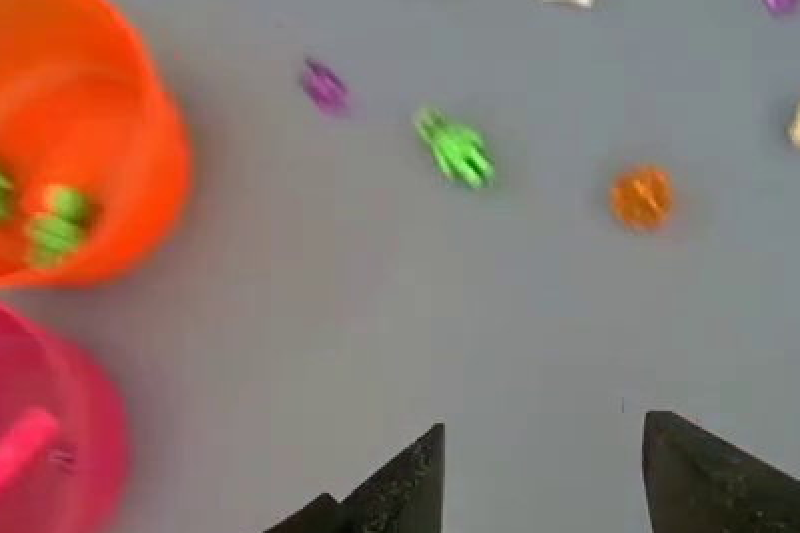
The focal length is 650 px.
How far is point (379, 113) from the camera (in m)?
0.267
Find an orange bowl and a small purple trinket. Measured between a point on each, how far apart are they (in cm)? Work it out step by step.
Orange bowl: pixel (3, 63), depth ≈ 26.4 cm
Small purple trinket: pixel (317, 81), depth ≈ 26.9 cm
Gap in the image plane ≈ 12.9 cm
Depth gap = 26.9 − 26.4 = 0.5 cm
Straight-line distance = √(gap in the image plane² + depth gap²) = √(12.9² + 0.5²) = 12.9 cm
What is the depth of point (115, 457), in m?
0.243
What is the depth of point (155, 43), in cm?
27.8
